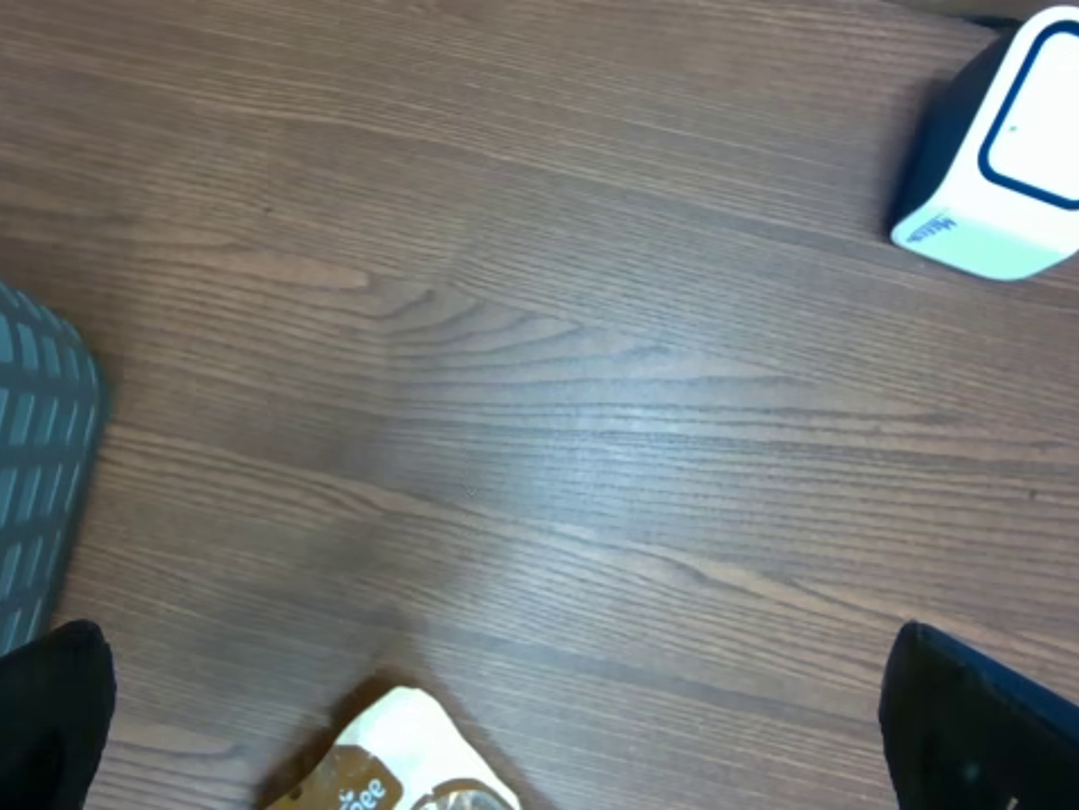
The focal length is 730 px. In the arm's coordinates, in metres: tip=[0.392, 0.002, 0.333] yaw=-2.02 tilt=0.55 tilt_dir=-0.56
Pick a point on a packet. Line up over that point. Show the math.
Packet: pixel (401, 763)
Going straight down, the gripper lands at: (445, 514)
Offset right in the image ≈ -0.022 m
Offset up in the image ≈ -0.135 m
Image right, in the arm's axes = (cos(yaw), sin(yaw)) = (cos(-2.02), sin(-2.02)) = (-0.434, -0.901)
Image up, in the arm's axes = (-sin(yaw), cos(yaw)) = (0.901, -0.434)
Move = offset right * image right + offset up * image up = -0.022 * (-0.434, -0.901) + (-0.135) * (0.901, -0.434) = (-0.112, 0.078) m
New position = tip + move = (0.392, 0.002) + (-0.112, 0.078) = (0.280, 0.080) m
Length of the move = sqrt((-0.112)^2 + 0.078^2) = 0.136 m
Lined up already (within 0.02 m)? 0.136 >= 0.02, so no
